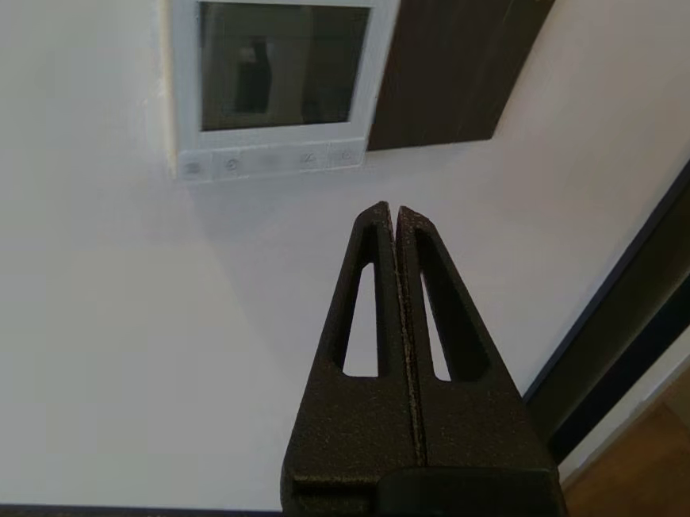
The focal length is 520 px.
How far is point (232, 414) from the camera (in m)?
0.381
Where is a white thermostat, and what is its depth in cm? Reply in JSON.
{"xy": [277, 24], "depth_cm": 18.6}
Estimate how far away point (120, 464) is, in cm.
36.1
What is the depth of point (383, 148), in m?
0.256
